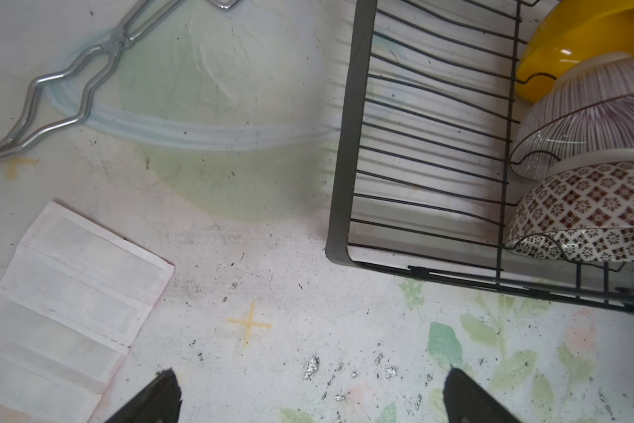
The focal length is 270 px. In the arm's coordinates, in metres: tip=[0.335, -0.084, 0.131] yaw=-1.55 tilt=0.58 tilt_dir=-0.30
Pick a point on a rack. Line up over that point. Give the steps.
Rack: at (428, 193)
Where the gripper would land: (279, 317)
Error right in the image ≈ 0.132 m
Error up in the image ≈ 0.096 m
Image right, in the arm's axes = (cos(yaw), sin(yaw)) = (cos(-1.55), sin(-1.55)) = (0.021, -1.000)
Image up, in the arm's axes = (-sin(yaw), cos(yaw)) = (1.000, 0.021)
Move = error right * image right + error up * image up = 0.132 * (0.021, -1.000) + 0.096 * (1.000, 0.021) = (0.099, -0.130) m
Goal = tip + move = (0.335, -0.084) + (0.099, -0.130) = (0.434, -0.214) m
Length of the move = sqrt(0.099^2 + (-0.130)^2) = 0.163 m
Lined up already (within 0.02 m)? 0.163 >= 0.02, so no
